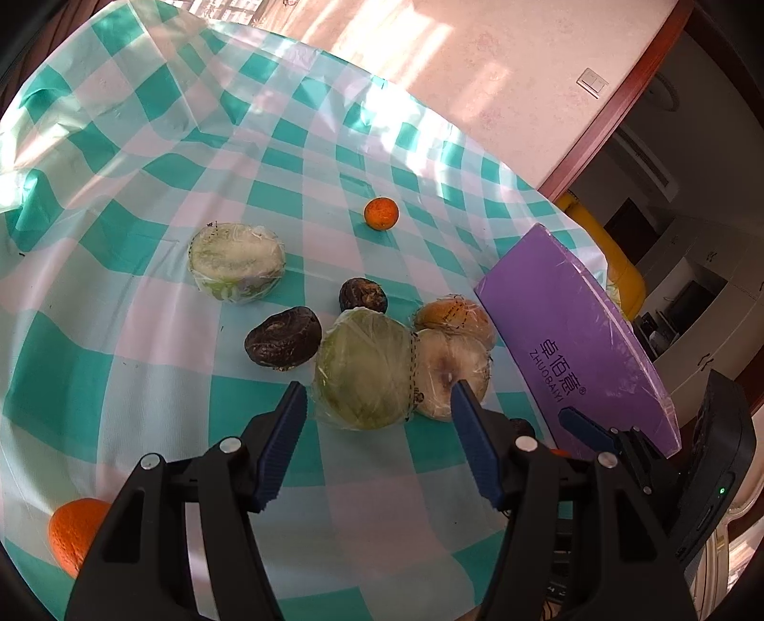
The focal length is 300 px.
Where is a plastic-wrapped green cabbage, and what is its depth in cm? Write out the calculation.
Pixel: (364, 358)
Edges: (363, 429), (364, 307)
Size in pixels = sqrt((364 - 363)^2 + (429 - 307)^2) = 122 px
Physical size ≈ 6.0 cm
Depth = focal length * physical size / size in pixels = 300 * 6.0 / 122 = 14.8 cm
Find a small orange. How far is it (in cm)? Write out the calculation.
Pixel: (380, 214)
Edges: (364, 214), (398, 214)
Size in pixels = 398 - 364 = 34 px
Physical size ≈ 3.7 cm
Depth = focal length * physical size / size in pixels = 300 * 3.7 / 34 = 32.6 cm
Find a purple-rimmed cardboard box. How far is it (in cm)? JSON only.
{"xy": [577, 354], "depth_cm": 23.6}
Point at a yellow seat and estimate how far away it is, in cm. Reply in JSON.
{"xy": [630, 283], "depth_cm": 117.6}
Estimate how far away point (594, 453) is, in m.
0.203
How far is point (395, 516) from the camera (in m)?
0.129
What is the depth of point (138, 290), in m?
0.128
